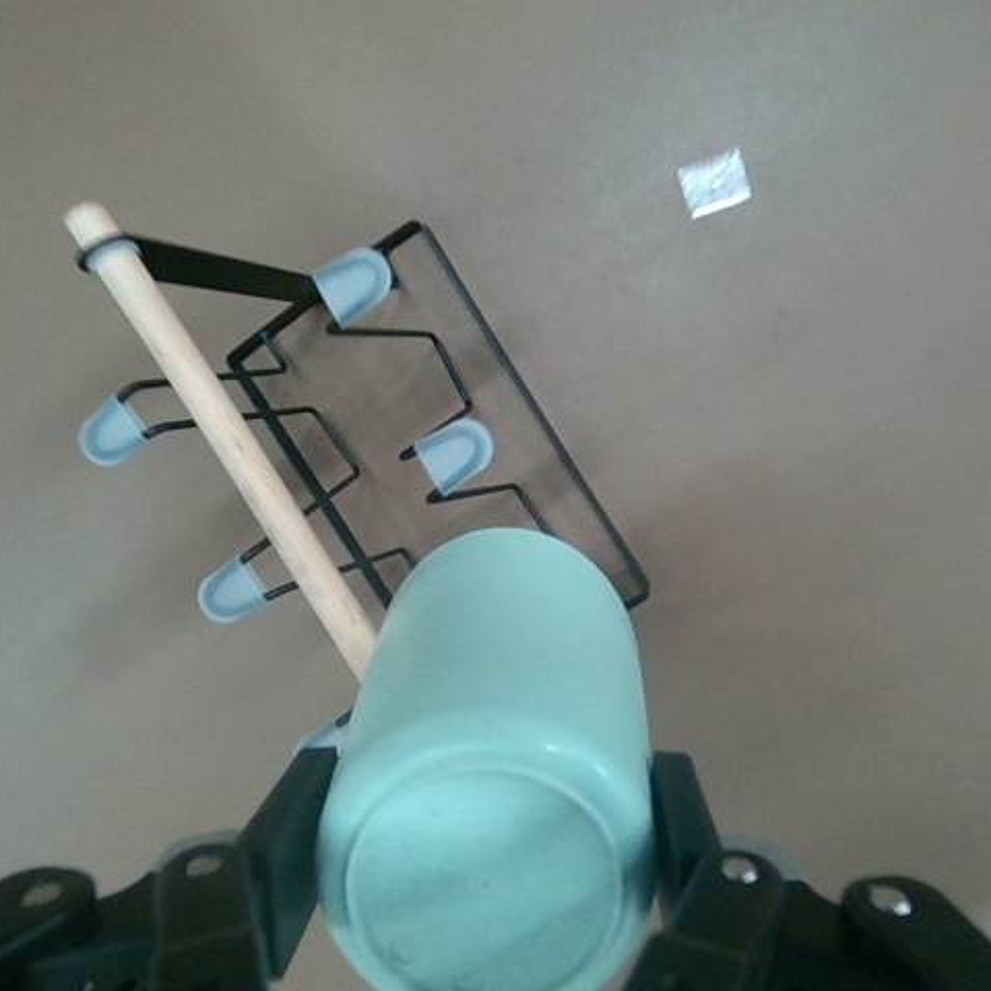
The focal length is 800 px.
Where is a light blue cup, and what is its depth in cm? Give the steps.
Location: (486, 835)
Edge pixels: (341, 759), (647, 759)
Size in pixels = 647 - 341 = 306 px
Actual size ~ 5.1 cm
Distance = focal length * actual size / size in pixels = 800 * 5.1 / 306 = 13.3 cm
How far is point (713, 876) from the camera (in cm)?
11.1
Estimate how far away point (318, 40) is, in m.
0.401
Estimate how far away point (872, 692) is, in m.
0.417
